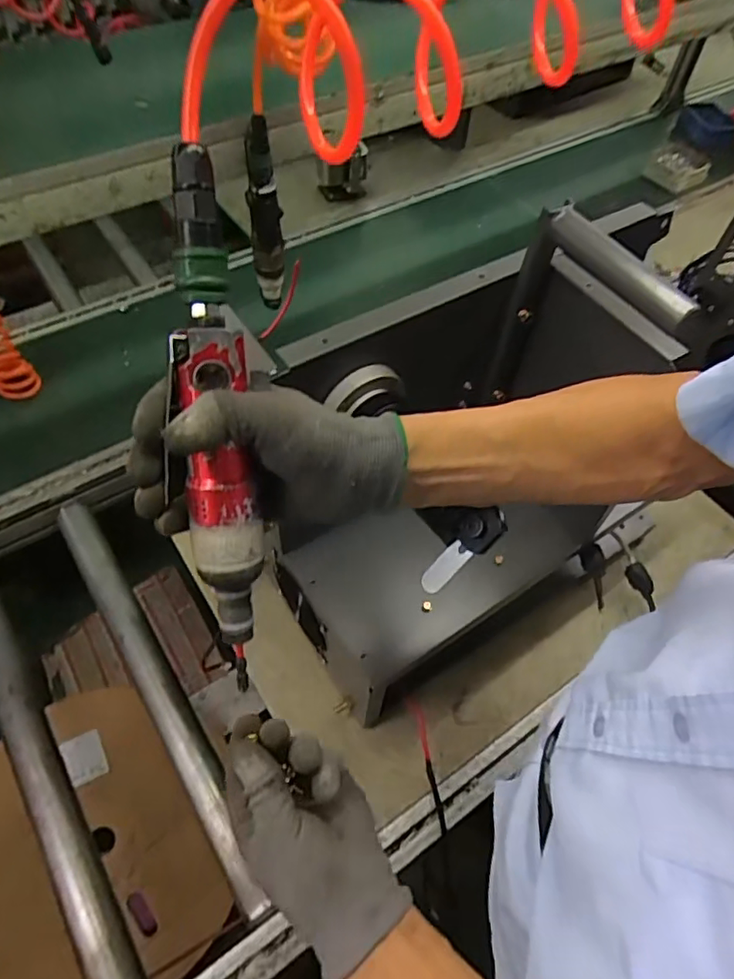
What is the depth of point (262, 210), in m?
0.726
